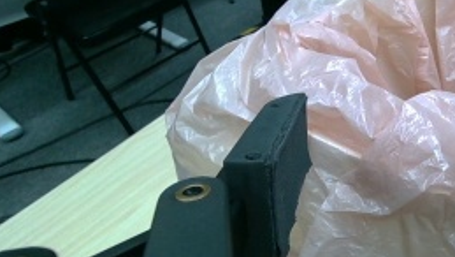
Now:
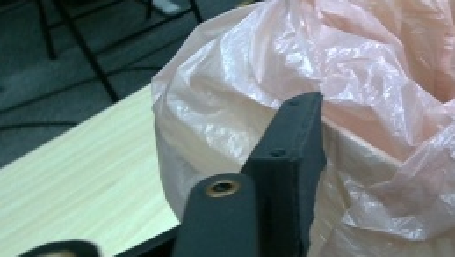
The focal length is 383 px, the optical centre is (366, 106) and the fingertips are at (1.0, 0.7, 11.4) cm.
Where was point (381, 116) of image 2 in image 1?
[346, 116]
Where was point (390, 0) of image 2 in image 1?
[363, 20]
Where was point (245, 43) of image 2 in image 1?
[234, 72]
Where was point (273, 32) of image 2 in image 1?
[255, 61]
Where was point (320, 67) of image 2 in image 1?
[295, 83]
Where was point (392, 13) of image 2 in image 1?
[366, 31]
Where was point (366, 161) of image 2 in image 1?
[336, 156]
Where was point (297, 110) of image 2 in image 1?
[278, 112]
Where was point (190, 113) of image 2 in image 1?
[195, 136]
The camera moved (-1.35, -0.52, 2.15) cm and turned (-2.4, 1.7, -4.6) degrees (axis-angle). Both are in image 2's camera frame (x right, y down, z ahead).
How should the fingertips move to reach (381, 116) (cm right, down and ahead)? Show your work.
In image 1: (346, 116)
Lens distortion: small
Corrected for the turn = (346, 116) rotated by (2.4, -1.7, 4.6) degrees = (335, 98)
Parallax in x = 335 − 381 = -46 px
Pixels from centre = 335 − 366 = -31 px
Depth = (focal length × move right − pixels from centre × move ahead) ÷ parallax = (383 × (-1.35) − (-31) × 2.15) ÷ (-46) = (-517.05 − (-66.65)) ÷ (-46) = -450.4 ÷ (-46) = 9.8 cm
Right of the camera = (x − centre x) × depth ÷ focal length = (381 − 366) × 9.8 ÷ 383 = 0.4 cm
Down from the camera = (y − centre y) × depth ÷ focal length = (116 − 106) × 9.8 ÷ 383 = 0.3 cm
Offset = (right, down, depth) − fingertips = (0.4, 0.3, 9.8) − (1.0, 0.7, 11.4) = (-0.6, -0.4, -1.6) cm
Between the fingers? yes
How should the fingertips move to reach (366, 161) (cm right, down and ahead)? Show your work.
In image 1: (336, 156)
Lens distortion: small
Corrected for the turn = (336, 156) rotated by (2.4, -1.7, 4.6) degrees = (321, 137)
Parallax in x = 321 − 366 = -45 px
Pixels from centre = 321 − 366 = -45 px
Depth = (focal length × move right − pixels from centre × move ahead) ÷ parallax = (383 × (-1.35) − (-45) × 2.15) ÷ (-45) = (-517.05 − (-96.75)) ÷ (-45) = -420.3 ÷ (-45) = 9.3 cm
Right of the camera = (x − centre x) × depth ÷ focal length = (366 − 366) × 9.3 ÷ 383 = 0.0 cm
Down from the camera = (y − centre y) × depth ÷ focal length = (161 − 106) × 9.3 ÷ 383 = 1.3 cm
Offset = (right, down, depth) − fingertips = (0.0, 1.3, 9.3) − (1.0, 0.7, 11.4) = (-1.0, 0.6, -2.1) cm
Between the fingers? yes
